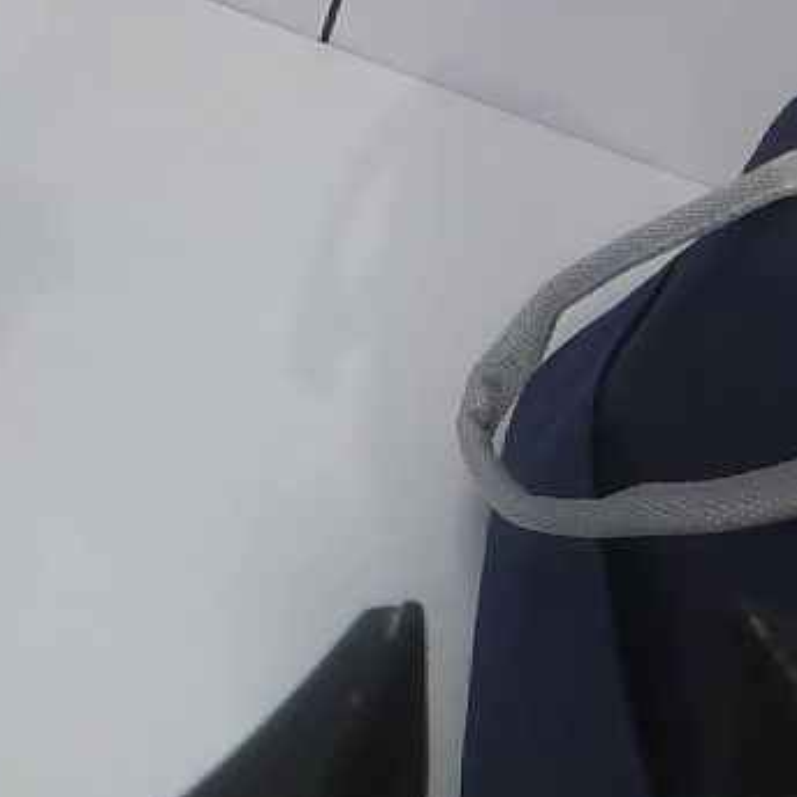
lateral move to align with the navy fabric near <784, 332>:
2.2 in to the right
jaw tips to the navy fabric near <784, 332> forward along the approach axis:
7.1 in
